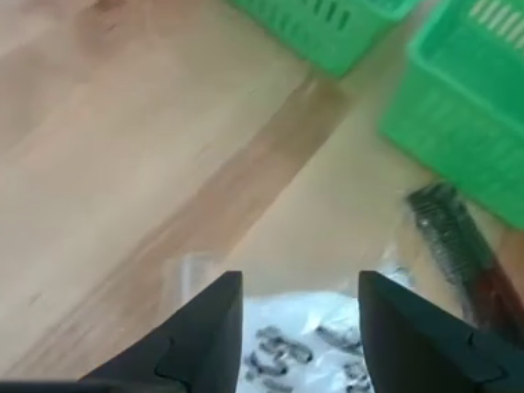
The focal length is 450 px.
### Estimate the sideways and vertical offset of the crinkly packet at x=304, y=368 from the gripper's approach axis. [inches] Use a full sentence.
The alignment correction needed for the crinkly packet at x=304, y=368 in the gripper's own frame is 0.1 inches to the right and 1.5 inches down.

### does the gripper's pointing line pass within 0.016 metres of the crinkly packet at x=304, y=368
Nope.

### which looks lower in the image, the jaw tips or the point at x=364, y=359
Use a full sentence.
The point at x=364, y=359 is lower in the image.

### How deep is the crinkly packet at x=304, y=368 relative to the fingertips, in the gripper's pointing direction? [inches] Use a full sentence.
Only counting the approach direction, the crinkly packet at x=304, y=368 is forward of the fingertip plane by 0.6 inches.

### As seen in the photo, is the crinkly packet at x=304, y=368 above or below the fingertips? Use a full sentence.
The crinkly packet at x=304, y=368 appears below the fingertips in the photo.

